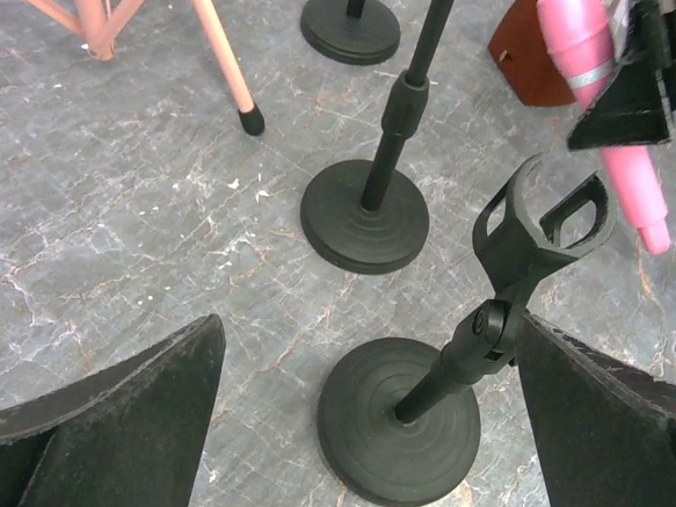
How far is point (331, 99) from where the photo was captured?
49.7 cm

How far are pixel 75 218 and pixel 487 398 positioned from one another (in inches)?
13.22

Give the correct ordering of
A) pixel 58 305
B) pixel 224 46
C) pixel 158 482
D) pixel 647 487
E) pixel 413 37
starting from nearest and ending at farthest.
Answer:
pixel 647 487
pixel 158 482
pixel 58 305
pixel 224 46
pixel 413 37

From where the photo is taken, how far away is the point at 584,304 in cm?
42.1

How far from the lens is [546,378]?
118mm

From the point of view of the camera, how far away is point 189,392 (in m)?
0.123

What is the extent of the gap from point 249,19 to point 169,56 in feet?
0.331

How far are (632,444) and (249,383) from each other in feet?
0.965

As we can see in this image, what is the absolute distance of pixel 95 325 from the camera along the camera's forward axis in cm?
35.1

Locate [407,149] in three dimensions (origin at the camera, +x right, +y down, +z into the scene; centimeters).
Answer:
(6.8, -10.0, 48.0)

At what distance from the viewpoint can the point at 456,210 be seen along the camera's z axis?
45.1cm

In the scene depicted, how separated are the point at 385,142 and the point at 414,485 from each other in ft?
0.743

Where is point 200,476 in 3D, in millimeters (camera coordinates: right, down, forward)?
(-85, 138, 313)

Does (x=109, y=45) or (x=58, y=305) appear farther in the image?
(x=109, y=45)

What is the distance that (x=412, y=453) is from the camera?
1.047ft

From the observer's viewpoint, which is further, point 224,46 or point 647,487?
point 224,46

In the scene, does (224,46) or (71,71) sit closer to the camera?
(224,46)

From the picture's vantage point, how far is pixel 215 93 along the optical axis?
47.5cm

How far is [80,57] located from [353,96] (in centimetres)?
25.0

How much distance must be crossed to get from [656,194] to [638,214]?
0.021 metres

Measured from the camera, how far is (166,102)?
46.0cm

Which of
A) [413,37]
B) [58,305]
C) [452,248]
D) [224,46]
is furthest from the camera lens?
[413,37]

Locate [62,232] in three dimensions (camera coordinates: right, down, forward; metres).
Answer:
(-0.201, -0.015, 0.382)
